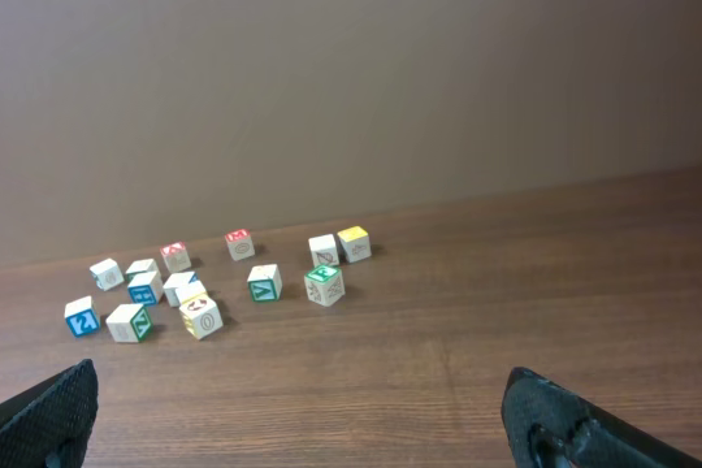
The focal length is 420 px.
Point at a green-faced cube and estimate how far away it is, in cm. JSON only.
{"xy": [265, 274], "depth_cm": 46.6}
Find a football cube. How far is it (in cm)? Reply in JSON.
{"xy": [323, 280], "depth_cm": 43.1}
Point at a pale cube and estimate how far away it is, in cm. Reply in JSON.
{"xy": [105, 272], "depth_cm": 56.5}
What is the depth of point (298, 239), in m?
0.594
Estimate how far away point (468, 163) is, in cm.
58.1
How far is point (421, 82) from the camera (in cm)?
53.7
